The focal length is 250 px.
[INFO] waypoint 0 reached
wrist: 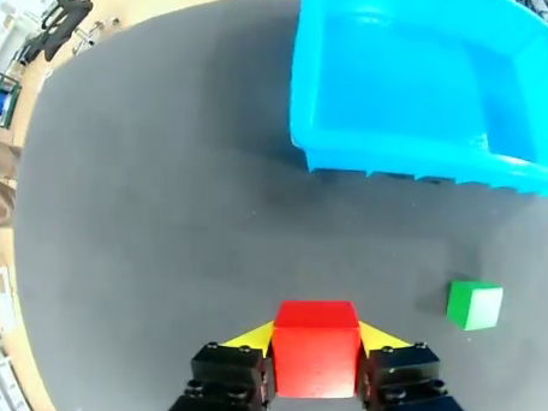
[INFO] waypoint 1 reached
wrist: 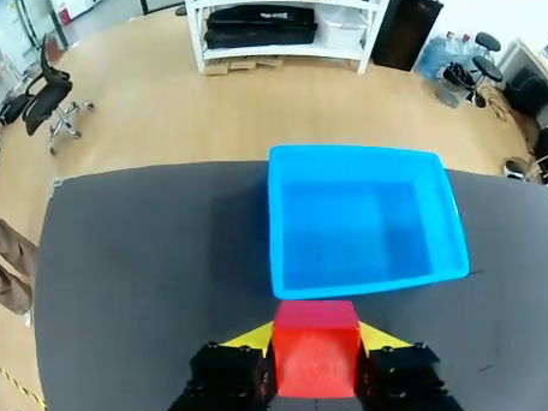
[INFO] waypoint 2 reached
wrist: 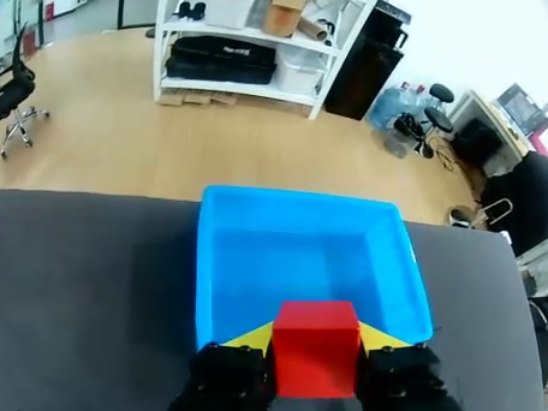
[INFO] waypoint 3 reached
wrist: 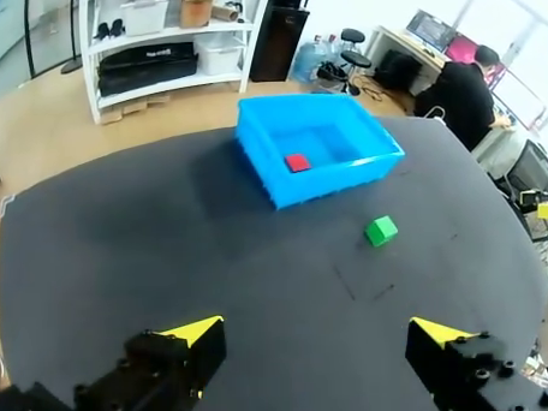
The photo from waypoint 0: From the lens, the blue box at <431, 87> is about 6 in away.
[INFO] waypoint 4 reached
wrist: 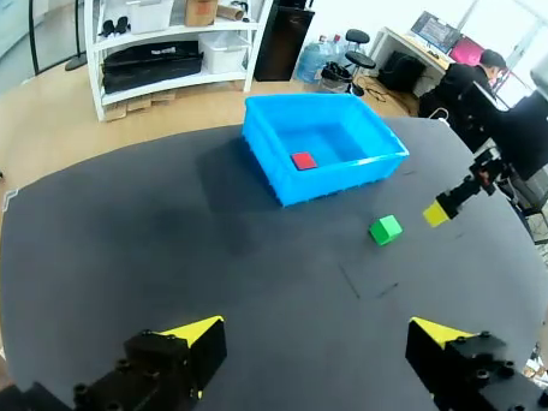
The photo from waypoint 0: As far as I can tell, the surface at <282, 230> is 6 in from the camera.
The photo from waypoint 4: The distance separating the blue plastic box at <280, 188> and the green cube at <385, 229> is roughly 6 in.
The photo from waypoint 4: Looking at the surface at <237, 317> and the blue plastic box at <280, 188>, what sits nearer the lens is the surface at <237, 317>.
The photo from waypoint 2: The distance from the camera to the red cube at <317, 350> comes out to 3 in.
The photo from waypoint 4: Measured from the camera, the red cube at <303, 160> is 14 in away.
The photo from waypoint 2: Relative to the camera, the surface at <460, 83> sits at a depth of 65 in.
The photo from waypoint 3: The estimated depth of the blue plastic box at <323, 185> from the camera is 13 in.
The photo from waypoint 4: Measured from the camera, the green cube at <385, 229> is 13 in away.
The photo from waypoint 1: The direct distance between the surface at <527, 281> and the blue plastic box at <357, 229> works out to 14 in.
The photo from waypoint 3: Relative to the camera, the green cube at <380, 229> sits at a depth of 13 in.
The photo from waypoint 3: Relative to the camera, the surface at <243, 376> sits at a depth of 8 in.
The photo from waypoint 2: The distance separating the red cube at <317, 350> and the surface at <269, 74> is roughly 66 in.
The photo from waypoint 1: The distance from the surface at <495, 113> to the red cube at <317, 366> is 100 in.
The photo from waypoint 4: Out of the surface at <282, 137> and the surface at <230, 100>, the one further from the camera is the surface at <230, 100>.
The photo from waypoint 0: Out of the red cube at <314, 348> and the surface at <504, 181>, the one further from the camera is the surface at <504, 181>.
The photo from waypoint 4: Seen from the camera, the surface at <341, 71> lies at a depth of 73 in.
